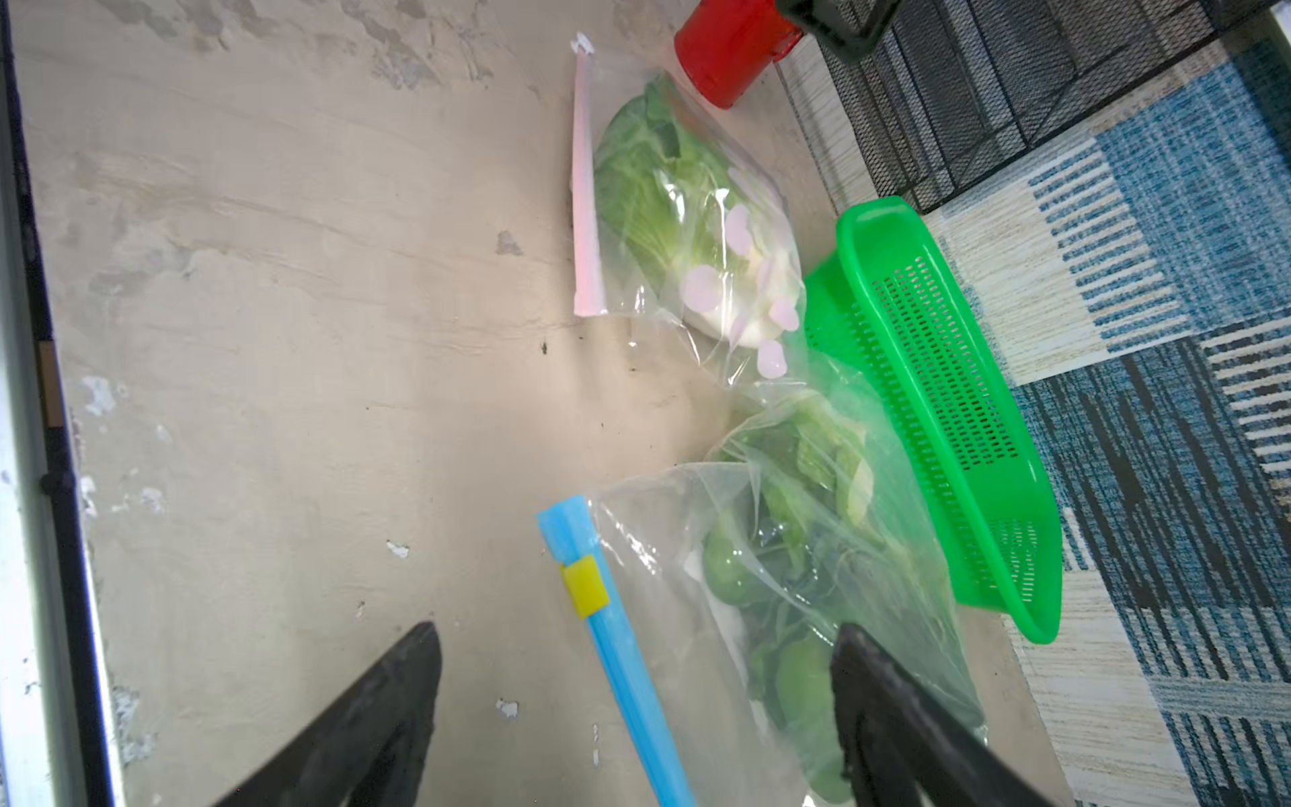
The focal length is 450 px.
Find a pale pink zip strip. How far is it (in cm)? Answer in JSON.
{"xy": [589, 281], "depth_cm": 20.2}
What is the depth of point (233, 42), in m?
0.21
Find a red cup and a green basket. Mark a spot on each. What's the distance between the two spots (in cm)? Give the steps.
Red cup: pixel (737, 35), depth ~ 45.0 cm
Green basket: pixel (939, 357), depth ~ 54.3 cm
Offset across the image ~ 39.1 cm
Depth offset = 54.3 - 45.0 = 9.3 cm
Distance = sqrt(offset across the image**2 + depth offset**2) = sqrt(39.1**2 + 9.3**2) = 40.2 cm
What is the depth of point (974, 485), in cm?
54.7
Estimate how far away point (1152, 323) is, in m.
0.47
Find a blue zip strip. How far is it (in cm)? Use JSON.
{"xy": [567, 525], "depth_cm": 12.9}
